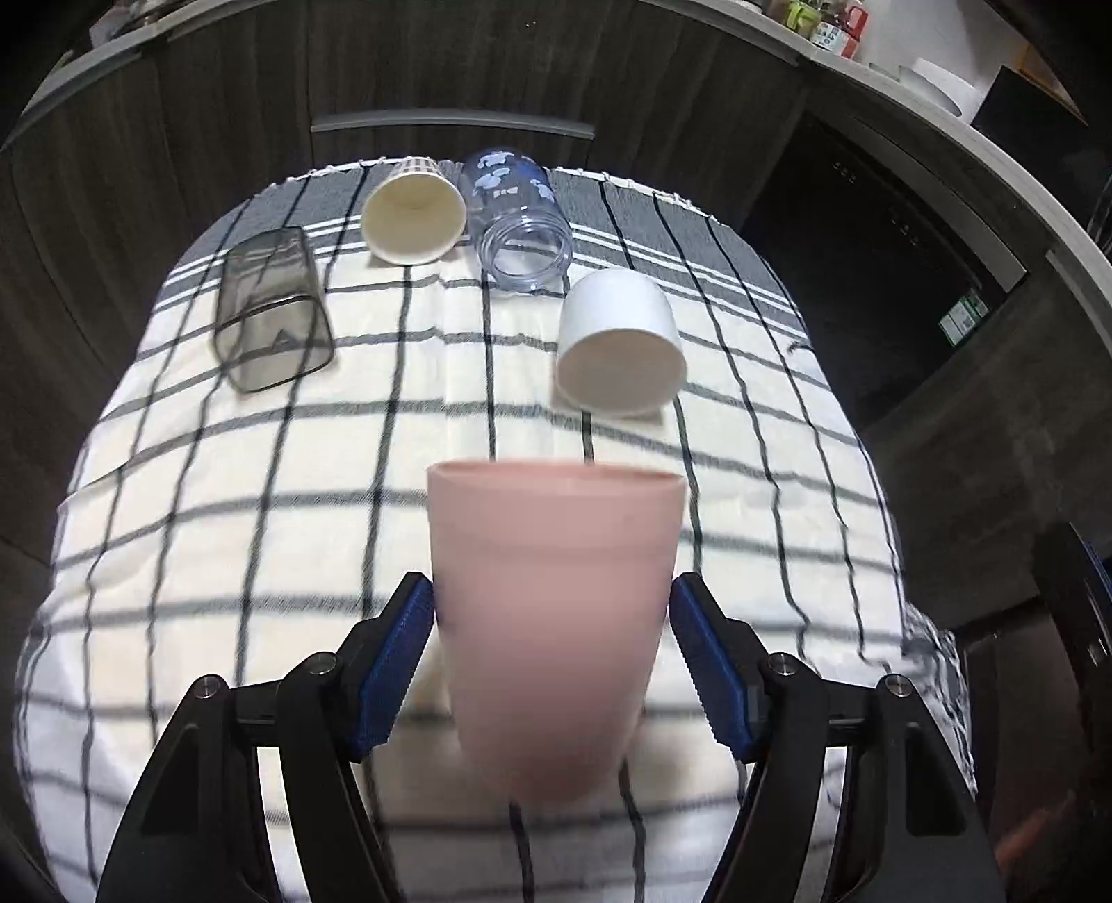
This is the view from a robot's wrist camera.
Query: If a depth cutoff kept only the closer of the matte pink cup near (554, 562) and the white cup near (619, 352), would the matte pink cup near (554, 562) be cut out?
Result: no
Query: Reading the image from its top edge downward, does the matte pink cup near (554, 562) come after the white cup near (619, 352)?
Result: yes
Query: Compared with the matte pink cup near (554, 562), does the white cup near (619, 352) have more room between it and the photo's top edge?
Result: no
